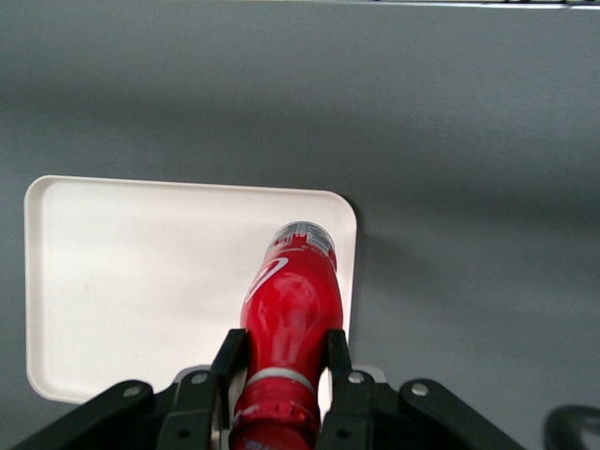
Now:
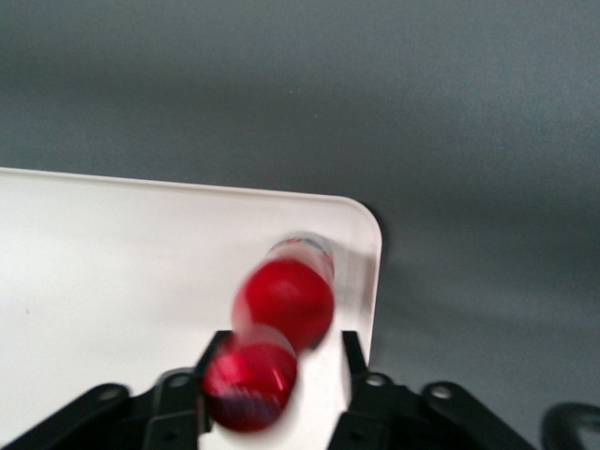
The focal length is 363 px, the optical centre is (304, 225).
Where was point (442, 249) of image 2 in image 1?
[403, 229]
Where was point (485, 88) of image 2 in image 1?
[431, 106]
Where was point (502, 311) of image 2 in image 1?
[451, 275]
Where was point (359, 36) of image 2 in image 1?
[336, 69]
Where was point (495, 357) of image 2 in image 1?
[447, 311]
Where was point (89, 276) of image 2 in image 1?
[134, 258]
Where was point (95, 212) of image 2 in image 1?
[138, 208]
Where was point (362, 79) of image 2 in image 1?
[339, 102]
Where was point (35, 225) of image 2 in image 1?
[91, 220]
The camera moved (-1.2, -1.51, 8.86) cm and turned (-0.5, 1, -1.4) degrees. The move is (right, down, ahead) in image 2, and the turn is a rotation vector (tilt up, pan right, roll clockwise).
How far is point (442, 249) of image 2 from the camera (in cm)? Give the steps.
In image 1: (403, 229)
Lens distortion: small
With the camera's turn undone = (403, 229) rotated by (0.5, -1, 1.4) degrees = (396, 228)
Parallax in x = 396 - 442 = -46 px
Pixels from centre = 396 - 304 = 92 px
Depth = (focal length * move right - pixels from centre * move ahead) / parallax = (363 * (-1.2) - 92 * 8.86) / (-46) = (-435.6 - 815.12) / (-46) = -1250.72 / (-46) = 27.2 cm
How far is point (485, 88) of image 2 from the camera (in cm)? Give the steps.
In image 1: (431, 106)
Lens distortion: small
With the camera's turn undone = (431, 106) rotated by (0.5, -1, 1.4) degrees = (427, 106)
Parallax in x = 427 - 485 = -58 px
Pixels from centre = 427 - 304 = 123 px
Depth = (focal length * move right - pixels from centre * move ahead) / parallax = (363 * (-1.2) - 123 * 8.86) / (-58) = (-435.6 - 1089.78) / (-58) = -1525.38 / (-58) = 26.3 cm
